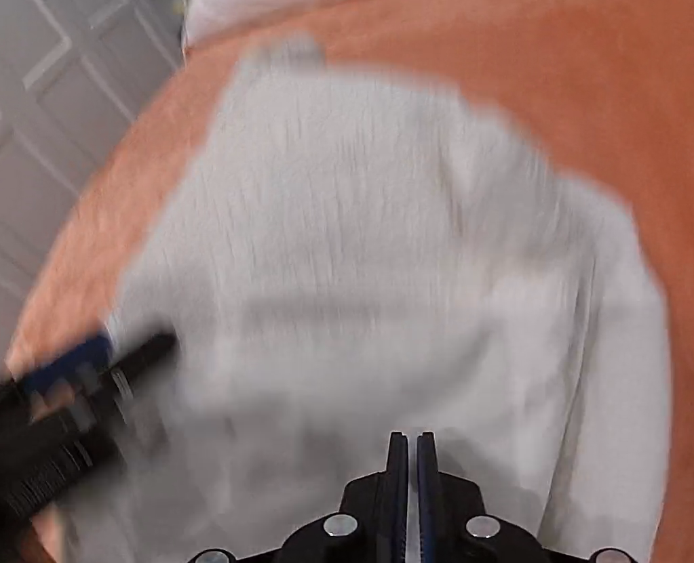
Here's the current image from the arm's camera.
Relative to the camera, point column 473, row 260 sits at a depth of 17.2 centimetres.
Relative to the camera, point column 433, row 367 sits at a depth of 15.6 centimetres.
Relative to the camera, point column 513, row 251 sits at a depth of 16.7 centimetres.
Relative to the camera, point column 347, row 540 sits at a depth of 6.9 centimetres.
Relative to the camera, point column 612, row 53 sits at a depth of 34.8 centimetres.
Relative to the camera, point column 102, row 99 sits at a depth of 132.7 centimetres.
